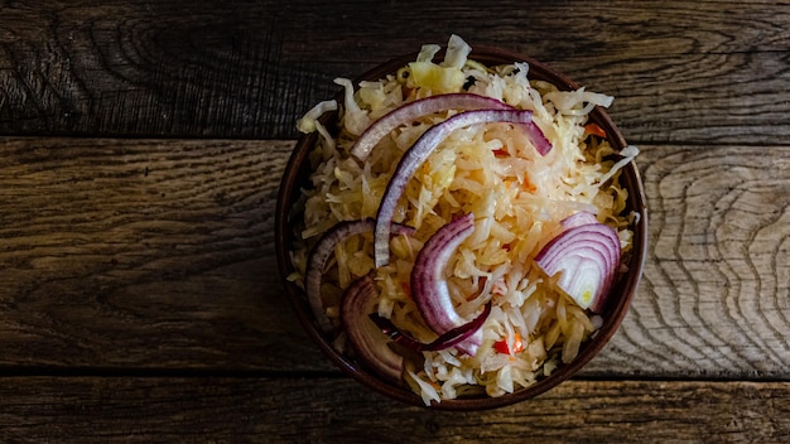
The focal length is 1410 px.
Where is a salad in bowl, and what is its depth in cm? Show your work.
Pixel: (461, 227)
Edges: (279, 230), (645, 222)
Apparent span = sqrt((645 - 279)^2 + (230 - 222)^2) = 366 px
True span: about 15.8 cm
Distance = focal length * true span / apparent span = 1410 * 15.8 / 366 = 60.9 cm
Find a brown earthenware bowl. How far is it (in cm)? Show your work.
Pixel: (475, 403)
Edges: (278, 251), (646, 244)
Apparent span = sqrt((646 - 278)^2 + (251 - 244)^2) = 368 px
True span: about 16.3 cm
Distance = focal length * true span / apparent span = 1410 * 16.3 / 368 = 62.5 cm
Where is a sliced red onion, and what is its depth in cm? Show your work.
Pixel: (418, 112)
Edges: (351, 148), (509, 105)
Apparent span = sqrt((509 - 351)^2 + (148 - 105)^2) = 164 px
True span: about 7.0 cm
Distance = focal length * true span / apparent span = 1410 * 7.0 / 164 = 60.2 cm
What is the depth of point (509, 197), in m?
0.594
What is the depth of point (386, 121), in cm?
60.0
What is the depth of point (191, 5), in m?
0.726
